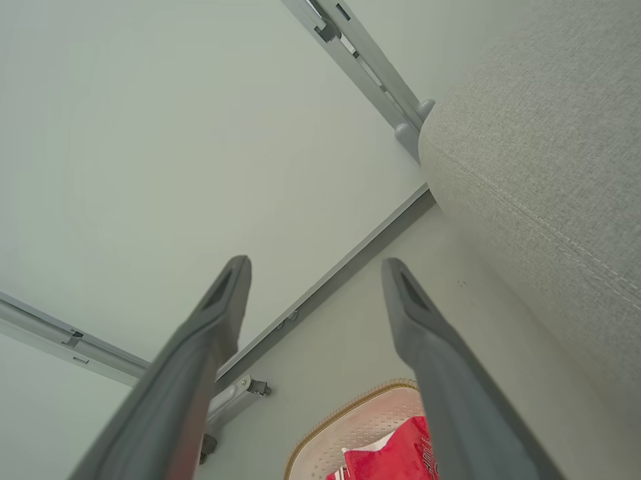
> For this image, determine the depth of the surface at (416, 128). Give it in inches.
29.4 inches
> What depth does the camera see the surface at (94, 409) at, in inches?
31.2 inches
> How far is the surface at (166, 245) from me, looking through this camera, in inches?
31.2 inches
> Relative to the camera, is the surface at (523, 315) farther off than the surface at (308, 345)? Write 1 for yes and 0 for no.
0
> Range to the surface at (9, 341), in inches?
26.4 inches
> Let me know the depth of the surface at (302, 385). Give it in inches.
32.8 inches
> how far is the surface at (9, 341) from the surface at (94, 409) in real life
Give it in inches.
10.5 inches
